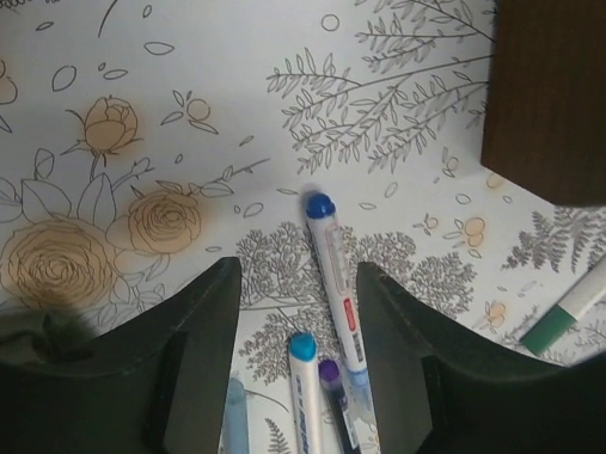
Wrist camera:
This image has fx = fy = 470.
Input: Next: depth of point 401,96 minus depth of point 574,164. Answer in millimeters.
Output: Point 401,96 is 26 mm farther back.
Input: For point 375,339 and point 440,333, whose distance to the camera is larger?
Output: It's point 375,339.
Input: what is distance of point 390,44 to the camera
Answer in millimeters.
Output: 172 mm, roughly.
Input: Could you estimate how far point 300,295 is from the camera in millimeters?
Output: About 209 mm from the camera.
